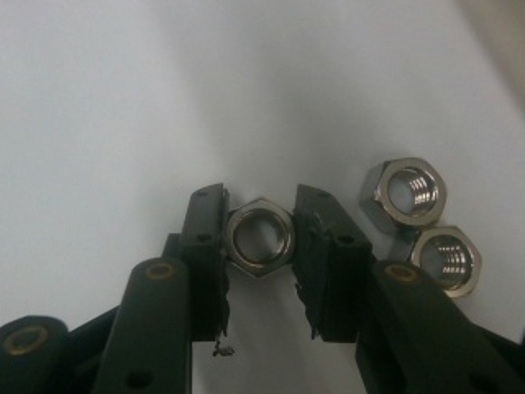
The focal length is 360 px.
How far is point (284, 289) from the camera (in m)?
0.11
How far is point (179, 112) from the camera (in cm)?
11.9
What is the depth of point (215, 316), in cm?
7.4
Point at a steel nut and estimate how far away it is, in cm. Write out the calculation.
Position in the image: (445, 253)
Edge pixels: (418, 232), (477, 282)
Span in pixels = sqrt((477 - 418)^2 + (282 - 232)^2) = 77 px
Physical span: about 2.1 cm
Depth = focal length * physical span / span in pixels = 360 * 2.1 / 77 = 9.8 cm
